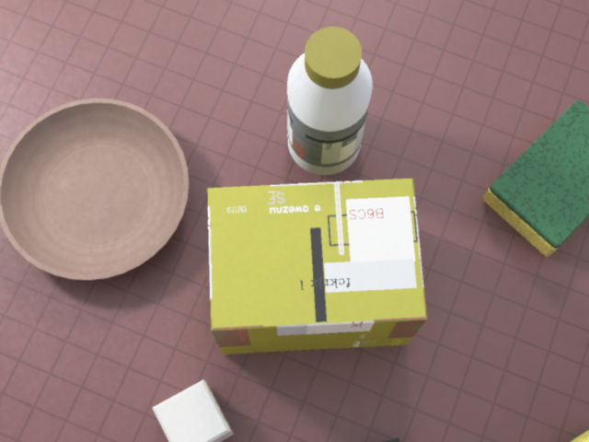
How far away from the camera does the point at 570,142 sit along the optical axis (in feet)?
1.79

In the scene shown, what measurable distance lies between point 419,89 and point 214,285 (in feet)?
0.71

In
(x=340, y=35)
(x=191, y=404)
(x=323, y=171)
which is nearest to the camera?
(x=340, y=35)

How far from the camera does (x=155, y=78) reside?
0.58 meters

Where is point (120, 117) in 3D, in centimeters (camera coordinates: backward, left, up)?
(-55.9, 11.2, 6.7)

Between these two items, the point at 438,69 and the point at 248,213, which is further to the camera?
the point at 438,69

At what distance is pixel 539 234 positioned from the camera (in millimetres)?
530

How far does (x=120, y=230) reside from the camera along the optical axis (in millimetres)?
548

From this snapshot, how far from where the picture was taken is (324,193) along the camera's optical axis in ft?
1.55

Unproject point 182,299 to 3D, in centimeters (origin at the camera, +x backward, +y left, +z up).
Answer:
(-53.9, 6.9, -4.9)

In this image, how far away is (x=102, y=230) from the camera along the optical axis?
0.55 m

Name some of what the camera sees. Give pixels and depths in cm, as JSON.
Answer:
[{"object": "sponge", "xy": [548, 183], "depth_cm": 53.6}, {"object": "block", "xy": [193, 416], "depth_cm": 48.7}]

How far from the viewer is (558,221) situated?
1.736 feet

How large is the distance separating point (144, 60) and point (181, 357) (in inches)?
8.00

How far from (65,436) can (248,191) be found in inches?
7.34

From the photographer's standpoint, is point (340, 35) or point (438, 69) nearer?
point (340, 35)

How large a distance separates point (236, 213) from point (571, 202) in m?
0.21

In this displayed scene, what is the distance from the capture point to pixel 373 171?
565 millimetres
